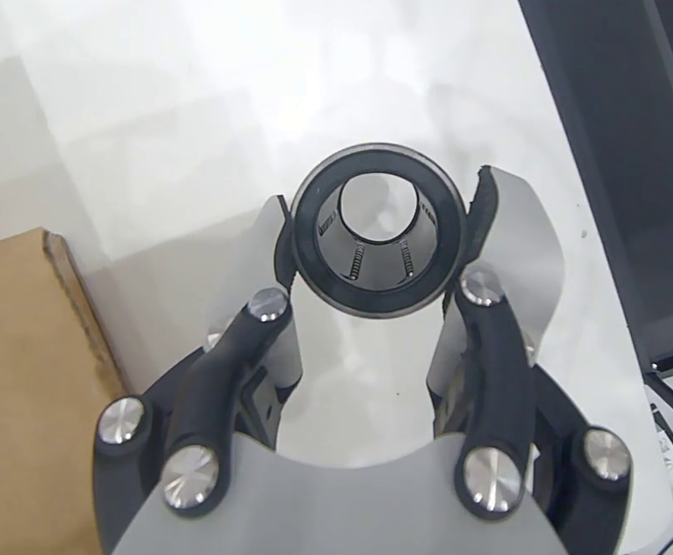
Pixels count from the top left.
Along the camera's viewing axis, the metal sleeve at x=380, y=301 is 12.4 cm out.
Checking the point at x=435, y=124 against the point at x=660, y=142, the farther from the camera turns out to be the point at x=660, y=142.
From where the picture was taken, the point at x=653, y=186 is about 68.8 cm away.
In camera coordinates, the point at x=296, y=84 has a depth of 19.8 cm.
